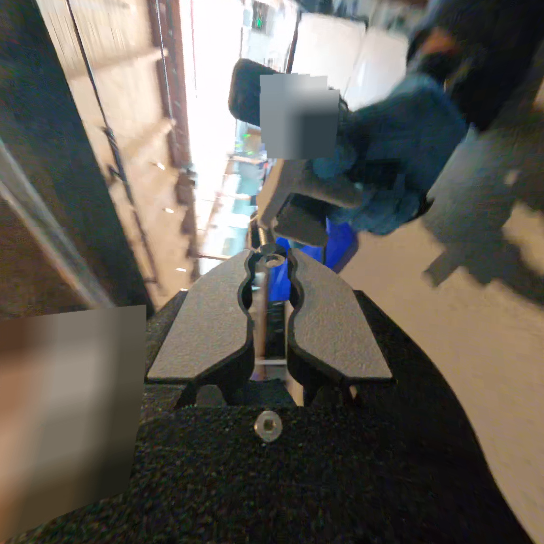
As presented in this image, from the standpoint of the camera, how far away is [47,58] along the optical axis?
1522 mm

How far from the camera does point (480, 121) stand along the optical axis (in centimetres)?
17.7

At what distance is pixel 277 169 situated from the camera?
0.443 ft

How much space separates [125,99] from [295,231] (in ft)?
18.060

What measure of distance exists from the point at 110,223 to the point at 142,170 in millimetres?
2852

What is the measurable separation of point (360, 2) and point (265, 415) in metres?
3.818

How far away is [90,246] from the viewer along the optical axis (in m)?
2.799

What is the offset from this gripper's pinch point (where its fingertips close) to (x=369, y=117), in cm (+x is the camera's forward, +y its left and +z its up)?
(1.5, -6.9, 9.6)

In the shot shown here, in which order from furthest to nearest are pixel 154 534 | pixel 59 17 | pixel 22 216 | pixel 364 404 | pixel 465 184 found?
pixel 59 17 → pixel 22 216 → pixel 465 184 → pixel 364 404 → pixel 154 534

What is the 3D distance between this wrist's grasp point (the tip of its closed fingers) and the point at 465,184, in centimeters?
18.8

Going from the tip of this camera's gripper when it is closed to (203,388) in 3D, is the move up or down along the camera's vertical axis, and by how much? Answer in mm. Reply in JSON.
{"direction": "down", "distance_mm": 42}

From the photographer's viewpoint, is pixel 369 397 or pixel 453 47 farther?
pixel 453 47

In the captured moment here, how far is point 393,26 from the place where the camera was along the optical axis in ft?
5.582

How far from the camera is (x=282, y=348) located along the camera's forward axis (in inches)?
54.06

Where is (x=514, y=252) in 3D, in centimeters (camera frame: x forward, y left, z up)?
(15.4, -16.4, 1.3)

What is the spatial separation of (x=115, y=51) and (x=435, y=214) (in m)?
5.433

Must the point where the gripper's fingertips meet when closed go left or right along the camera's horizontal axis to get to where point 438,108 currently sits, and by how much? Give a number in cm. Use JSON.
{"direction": "right", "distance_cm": 11.9}

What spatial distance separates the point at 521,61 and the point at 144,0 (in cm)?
662.6

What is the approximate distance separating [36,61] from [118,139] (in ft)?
9.220

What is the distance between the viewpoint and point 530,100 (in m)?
0.157

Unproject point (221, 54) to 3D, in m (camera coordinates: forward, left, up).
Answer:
(4.715, 1.039, 4.498)

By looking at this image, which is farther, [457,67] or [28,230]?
[28,230]

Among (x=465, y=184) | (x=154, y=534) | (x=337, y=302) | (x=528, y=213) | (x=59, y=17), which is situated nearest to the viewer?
(x=154, y=534)

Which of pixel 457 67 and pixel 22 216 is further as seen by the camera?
pixel 22 216

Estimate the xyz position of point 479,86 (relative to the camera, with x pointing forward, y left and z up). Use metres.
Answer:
(0.163, -0.148, 0.132)

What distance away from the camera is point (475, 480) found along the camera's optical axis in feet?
0.146

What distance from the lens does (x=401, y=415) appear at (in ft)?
0.177
